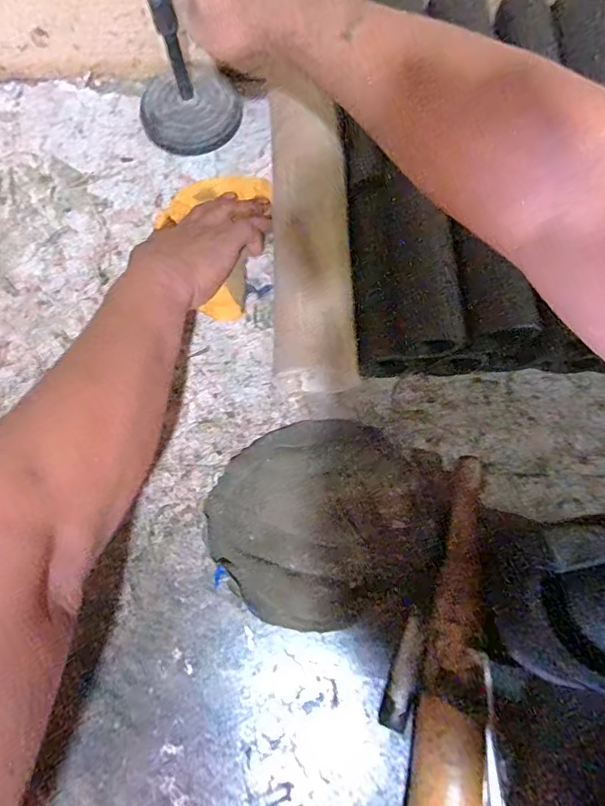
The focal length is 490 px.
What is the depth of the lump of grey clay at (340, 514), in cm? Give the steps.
Edges: (203, 509), (447, 509)
True size ≈ 19.8 cm
Size in pixels = 447 − 203 = 244 px
Distance from the camera = focal length × true size / size in pixels = 490 × 19.8 / 244 = 39.8 cm
